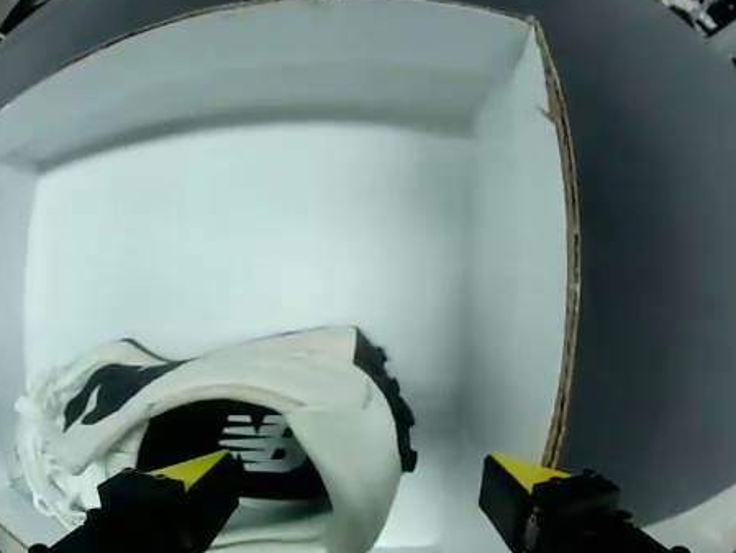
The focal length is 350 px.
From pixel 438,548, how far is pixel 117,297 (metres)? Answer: roughly 0.283 m
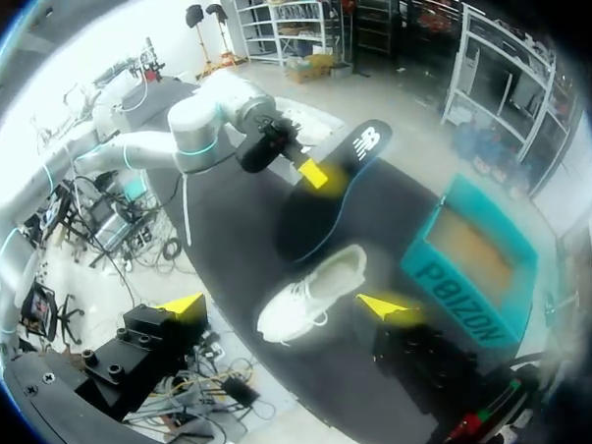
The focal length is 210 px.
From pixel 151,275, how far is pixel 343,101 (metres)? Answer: roughly 2.889 m
